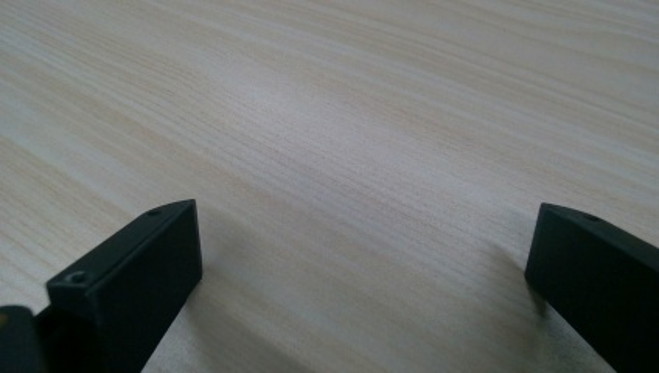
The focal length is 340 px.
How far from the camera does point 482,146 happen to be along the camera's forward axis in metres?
0.116

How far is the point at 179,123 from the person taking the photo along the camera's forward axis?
0.394ft

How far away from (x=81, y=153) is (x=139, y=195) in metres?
0.029

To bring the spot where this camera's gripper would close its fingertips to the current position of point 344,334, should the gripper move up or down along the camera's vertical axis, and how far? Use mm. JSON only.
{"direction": "down", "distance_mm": 33}

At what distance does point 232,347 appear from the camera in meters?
0.088

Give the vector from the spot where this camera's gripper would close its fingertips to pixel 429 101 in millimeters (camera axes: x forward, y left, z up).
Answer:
(13, -28, 38)

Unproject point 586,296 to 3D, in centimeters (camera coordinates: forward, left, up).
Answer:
(6.8, -5.2, -2.2)

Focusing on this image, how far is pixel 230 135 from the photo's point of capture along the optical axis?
0.386 feet

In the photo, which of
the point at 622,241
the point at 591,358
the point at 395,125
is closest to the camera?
the point at 622,241

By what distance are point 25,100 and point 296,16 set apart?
109mm

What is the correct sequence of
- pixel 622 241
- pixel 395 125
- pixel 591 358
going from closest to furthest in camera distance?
pixel 622 241
pixel 591 358
pixel 395 125

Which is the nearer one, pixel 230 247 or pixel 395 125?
pixel 230 247

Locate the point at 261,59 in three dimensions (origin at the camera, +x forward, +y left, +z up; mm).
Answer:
(135, 27, 50)

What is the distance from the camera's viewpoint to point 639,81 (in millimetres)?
130

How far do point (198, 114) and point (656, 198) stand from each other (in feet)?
0.510

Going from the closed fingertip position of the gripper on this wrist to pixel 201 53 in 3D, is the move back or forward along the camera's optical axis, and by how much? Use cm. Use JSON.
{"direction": "forward", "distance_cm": 2.4}

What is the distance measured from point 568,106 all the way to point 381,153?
7.4cm

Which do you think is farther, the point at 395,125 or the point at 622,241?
the point at 395,125

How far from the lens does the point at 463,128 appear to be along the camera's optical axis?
0.120 meters

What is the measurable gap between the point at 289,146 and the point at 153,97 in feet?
0.186

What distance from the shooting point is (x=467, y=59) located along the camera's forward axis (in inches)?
5.31

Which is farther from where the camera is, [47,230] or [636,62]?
[636,62]

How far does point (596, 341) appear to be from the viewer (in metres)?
0.067

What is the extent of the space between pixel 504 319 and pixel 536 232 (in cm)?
2.8

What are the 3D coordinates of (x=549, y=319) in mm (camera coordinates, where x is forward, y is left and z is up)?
(91, -60, -36)

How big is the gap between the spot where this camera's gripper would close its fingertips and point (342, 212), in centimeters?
0.9

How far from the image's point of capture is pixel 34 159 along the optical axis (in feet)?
0.372
